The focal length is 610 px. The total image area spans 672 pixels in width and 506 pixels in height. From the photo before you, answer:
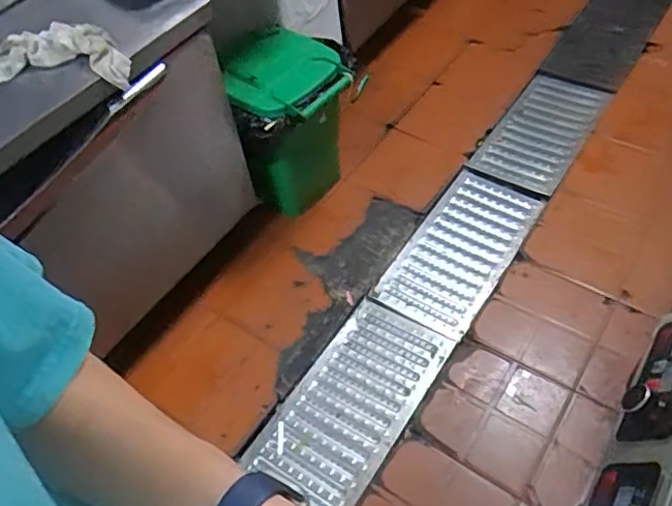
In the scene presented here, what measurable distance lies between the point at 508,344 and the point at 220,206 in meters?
0.954

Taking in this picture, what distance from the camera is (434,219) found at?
2.016 metres

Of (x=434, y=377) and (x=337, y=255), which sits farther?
(x=337, y=255)

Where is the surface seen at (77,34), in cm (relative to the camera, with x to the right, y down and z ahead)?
(-49.4, -41.7, 115.8)

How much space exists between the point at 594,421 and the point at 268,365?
2.789 feet

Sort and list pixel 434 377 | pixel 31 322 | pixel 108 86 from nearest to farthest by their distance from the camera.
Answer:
1. pixel 31 322
2. pixel 108 86
3. pixel 434 377

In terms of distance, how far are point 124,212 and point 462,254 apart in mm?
1111

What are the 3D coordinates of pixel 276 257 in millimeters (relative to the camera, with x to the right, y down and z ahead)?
(-182, 12, 1881)

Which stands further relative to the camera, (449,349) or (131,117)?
(131,117)

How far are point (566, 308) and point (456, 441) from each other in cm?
50.4

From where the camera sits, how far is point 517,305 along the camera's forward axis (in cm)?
170.9

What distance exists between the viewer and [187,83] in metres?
1.665

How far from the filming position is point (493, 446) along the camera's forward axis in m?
1.480

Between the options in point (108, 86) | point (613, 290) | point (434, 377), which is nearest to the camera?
point (108, 86)

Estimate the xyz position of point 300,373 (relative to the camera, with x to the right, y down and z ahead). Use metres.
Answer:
(-0.097, 0.327, 1.685)

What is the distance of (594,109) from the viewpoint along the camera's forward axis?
2353 mm

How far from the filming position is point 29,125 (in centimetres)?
121.8

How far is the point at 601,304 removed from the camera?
170.1 centimetres

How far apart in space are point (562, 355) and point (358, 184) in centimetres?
94.0

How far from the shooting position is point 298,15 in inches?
76.25

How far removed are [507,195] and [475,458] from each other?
95.8 cm

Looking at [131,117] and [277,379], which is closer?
[277,379]

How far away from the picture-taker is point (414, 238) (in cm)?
198.3
